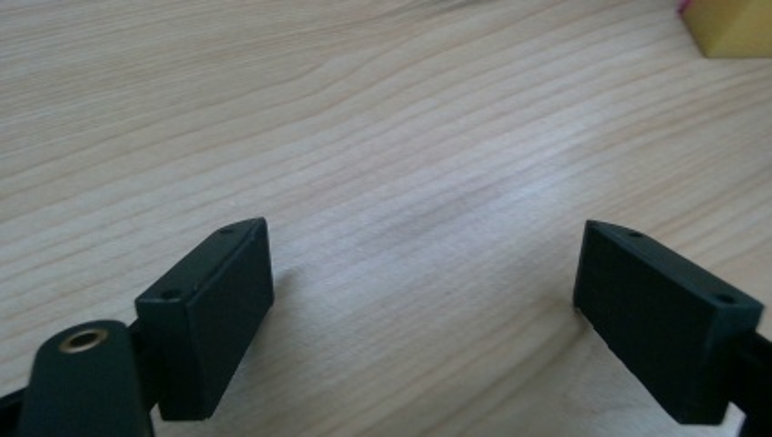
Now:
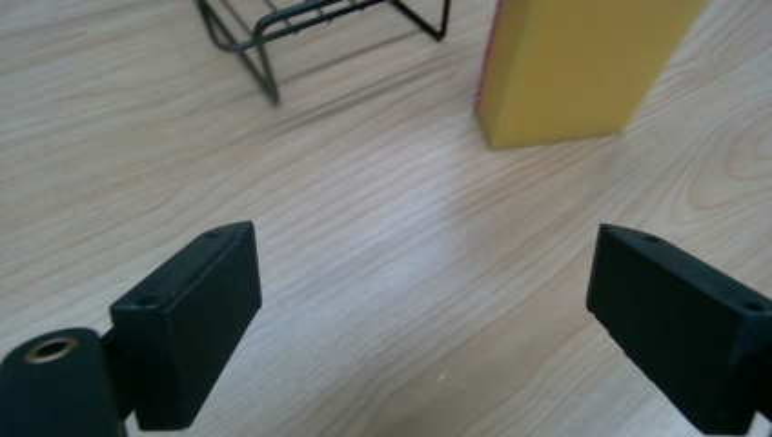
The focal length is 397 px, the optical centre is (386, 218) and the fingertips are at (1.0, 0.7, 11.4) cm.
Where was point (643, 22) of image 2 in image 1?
out of view
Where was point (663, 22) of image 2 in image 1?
out of view
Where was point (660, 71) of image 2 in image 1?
out of view
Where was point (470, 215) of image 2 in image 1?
[689, 128]
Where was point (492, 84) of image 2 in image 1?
out of view
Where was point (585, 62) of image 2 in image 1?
out of view
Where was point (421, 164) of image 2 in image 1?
[618, 64]
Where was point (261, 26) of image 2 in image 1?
out of view
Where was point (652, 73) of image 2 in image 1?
out of view
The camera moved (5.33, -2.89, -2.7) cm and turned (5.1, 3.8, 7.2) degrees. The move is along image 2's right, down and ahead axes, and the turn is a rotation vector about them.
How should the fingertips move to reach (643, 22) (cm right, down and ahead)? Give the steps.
Match in image 1: out of view, so can't triangulate
Estimated depth ≈ 14.2 cm
Right of the camera = (x - centre x) * depth / focal length = (643 - 386) * 14.2 / 397 = 9.2 cm
Down from the camera = (y - centre y) * depth / focal length = (22 - 218) * 14.2 / 397 = -7.0 cm
From the fingertips = (right, down, depth) - fingertips = (9.2, -7.0, 14.2) - (1.0, 0.7, 11.4) = (8.2, -7.7, 2.8) cm
Between the fingers? no
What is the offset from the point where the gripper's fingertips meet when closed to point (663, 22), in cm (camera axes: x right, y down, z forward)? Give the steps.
Match in image 1: out of view, so can't triangulate
Estimated depth ≈ 14.4 cm
Right of the camera ≈ 10.2 cm
Down from the camera ≈ -7.2 cm
From the fingertips = (right, down, depth) - fingertips = (10.2, -7.2, 14.4) - (1.0, 0.7, 11.4) = (9.2, -7.9, 3.0) cm
Between the fingers? no
